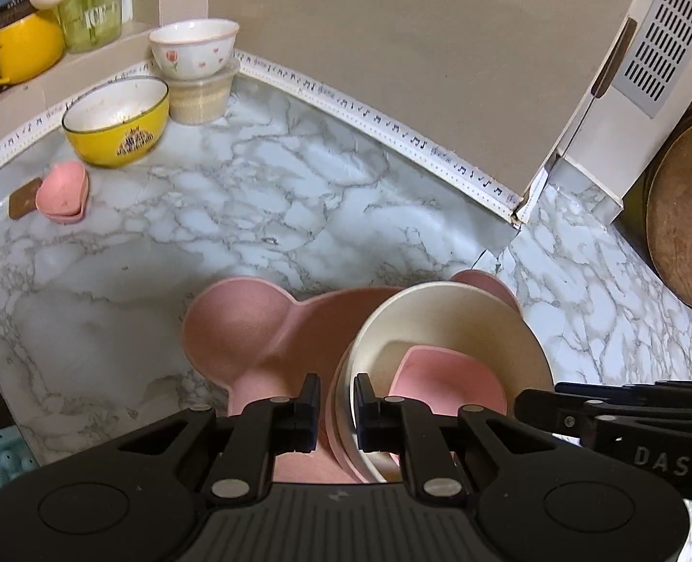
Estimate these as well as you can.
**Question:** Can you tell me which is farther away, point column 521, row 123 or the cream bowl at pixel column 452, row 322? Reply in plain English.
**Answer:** Of point column 521, row 123 and the cream bowl at pixel column 452, row 322, the one sitting further away is point column 521, row 123.

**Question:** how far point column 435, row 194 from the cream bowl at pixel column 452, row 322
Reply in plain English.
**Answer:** Taking depth into account, point column 435, row 194 and the cream bowl at pixel column 452, row 322 are 8.7 inches apart.

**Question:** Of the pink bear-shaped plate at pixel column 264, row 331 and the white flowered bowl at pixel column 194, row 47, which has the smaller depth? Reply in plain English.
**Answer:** Between the pink bear-shaped plate at pixel column 264, row 331 and the white flowered bowl at pixel column 194, row 47, the one that comes first in depth is the pink bear-shaped plate.

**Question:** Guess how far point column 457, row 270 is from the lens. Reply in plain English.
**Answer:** The depth of point column 457, row 270 is 13.8 inches.

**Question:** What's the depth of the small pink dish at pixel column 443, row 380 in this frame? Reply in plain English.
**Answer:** The range from the camera to the small pink dish at pixel column 443, row 380 is 7.1 inches.

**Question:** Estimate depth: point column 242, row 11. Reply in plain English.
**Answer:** The depth of point column 242, row 11 is 14.1 inches.

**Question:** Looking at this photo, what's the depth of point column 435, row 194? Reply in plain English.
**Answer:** Relative to the camera, point column 435, row 194 sits at a depth of 14.5 inches.

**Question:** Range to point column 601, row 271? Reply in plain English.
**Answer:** The depth of point column 601, row 271 is 16.2 inches.

